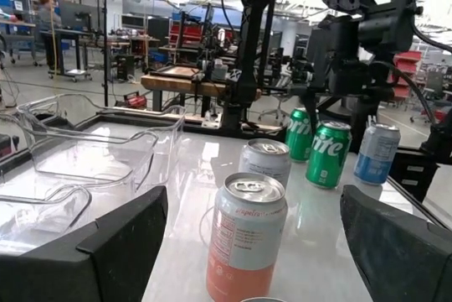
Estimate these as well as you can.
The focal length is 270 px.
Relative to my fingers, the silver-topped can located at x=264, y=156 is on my right.
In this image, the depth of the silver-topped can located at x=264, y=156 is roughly 32.1 cm.
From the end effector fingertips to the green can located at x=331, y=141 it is 43.6 cm.
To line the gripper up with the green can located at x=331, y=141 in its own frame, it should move 17.8 cm right and 9.6 cm down.
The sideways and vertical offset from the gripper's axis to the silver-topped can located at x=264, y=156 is 3.0 cm right and 5.8 cm down.
